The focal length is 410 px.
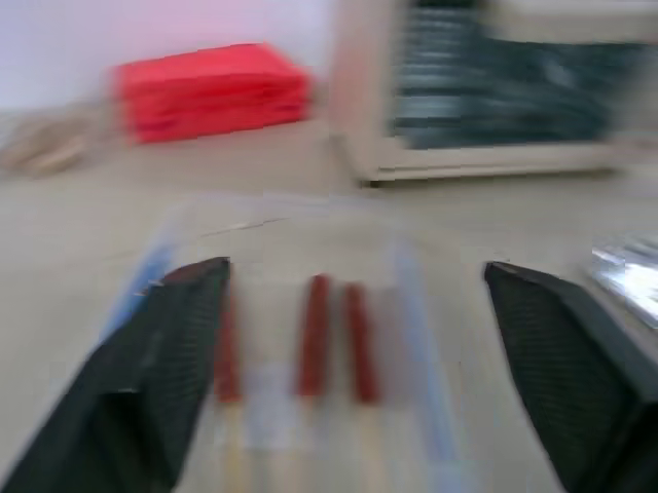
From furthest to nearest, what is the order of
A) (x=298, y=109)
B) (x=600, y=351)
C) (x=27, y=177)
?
(x=298, y=109), (x=27, y=177), (x=600, y=351)

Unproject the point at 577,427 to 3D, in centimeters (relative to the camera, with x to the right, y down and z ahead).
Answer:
(4.2, 3.0, 6.5)

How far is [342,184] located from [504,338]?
0.31 metres

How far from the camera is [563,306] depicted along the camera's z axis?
0.07 m

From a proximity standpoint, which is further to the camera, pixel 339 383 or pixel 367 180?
pixel 367 180

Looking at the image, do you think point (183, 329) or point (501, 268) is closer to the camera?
point (183, 329)

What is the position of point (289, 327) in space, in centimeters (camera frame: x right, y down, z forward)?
(-2.0, 4.6, 23.3)

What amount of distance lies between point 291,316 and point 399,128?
0.654 feet

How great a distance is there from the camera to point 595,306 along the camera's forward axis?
69 mm

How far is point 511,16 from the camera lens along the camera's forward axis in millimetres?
282

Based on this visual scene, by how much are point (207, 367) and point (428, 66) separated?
30.5 centimetres

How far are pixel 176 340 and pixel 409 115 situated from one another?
1.042ft

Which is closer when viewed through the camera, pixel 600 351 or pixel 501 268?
pixel 600 351

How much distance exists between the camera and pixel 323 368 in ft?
0.68

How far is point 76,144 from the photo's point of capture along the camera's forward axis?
42.2cm

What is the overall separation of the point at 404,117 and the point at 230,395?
0.855 feet

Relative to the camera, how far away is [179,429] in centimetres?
6.8

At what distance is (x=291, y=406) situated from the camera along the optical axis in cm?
19.3

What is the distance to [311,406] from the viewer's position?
0.19 m

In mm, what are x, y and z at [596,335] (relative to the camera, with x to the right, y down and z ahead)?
(44, 14, 63)

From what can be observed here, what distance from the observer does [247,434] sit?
184 mm

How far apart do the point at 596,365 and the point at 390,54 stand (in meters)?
0.30

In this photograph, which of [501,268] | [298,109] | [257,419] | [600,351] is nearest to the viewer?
[600,351]
